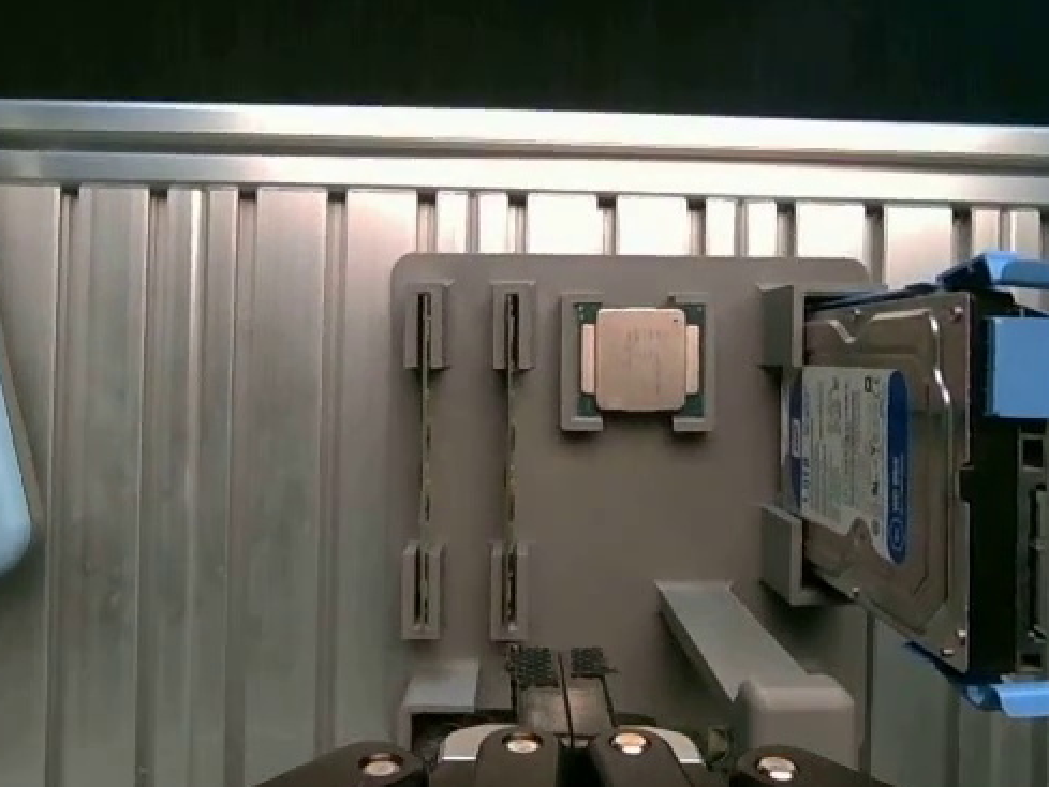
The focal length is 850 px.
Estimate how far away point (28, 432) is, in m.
0.371
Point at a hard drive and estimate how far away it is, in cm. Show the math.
Location: (912, 427)
Edges: (908, 637), (927, 291)
Apparent size = √((927 - 908)² + (637 - 291)²) = 347 px
True size ≈ 10.2 cm
Distance = focal length · true size / apparent size = 850 · 10.2 / 347 = 25.0 cm
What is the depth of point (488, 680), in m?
0.360
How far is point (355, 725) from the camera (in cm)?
37.1
